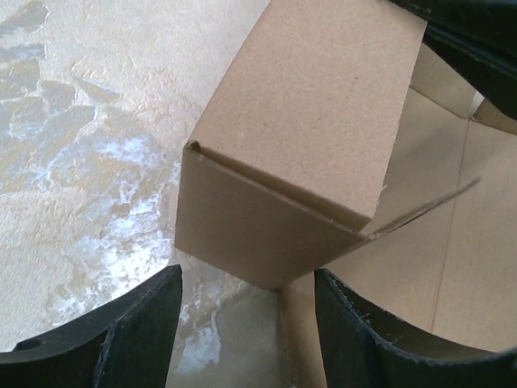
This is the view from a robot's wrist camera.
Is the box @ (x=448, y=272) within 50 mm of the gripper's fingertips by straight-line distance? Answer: No.
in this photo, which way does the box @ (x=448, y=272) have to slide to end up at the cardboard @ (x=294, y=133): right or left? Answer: Left.
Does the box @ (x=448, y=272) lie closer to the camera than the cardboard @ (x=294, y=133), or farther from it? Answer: Farther.
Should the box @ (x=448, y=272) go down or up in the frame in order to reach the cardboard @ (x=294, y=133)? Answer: Up.
